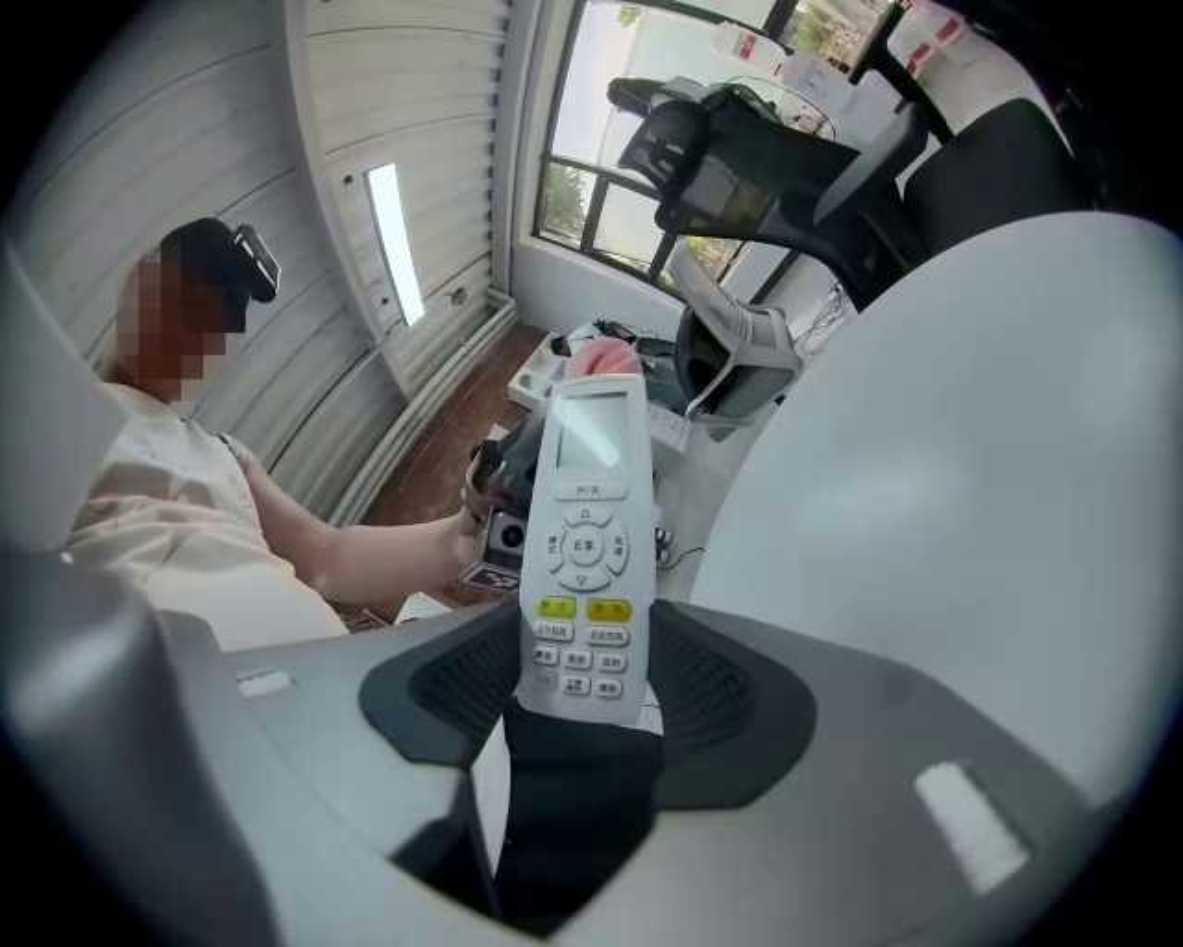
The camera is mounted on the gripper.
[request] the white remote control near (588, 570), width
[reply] approx. 1.9 in
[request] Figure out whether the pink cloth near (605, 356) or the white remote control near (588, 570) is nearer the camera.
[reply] the white remote control
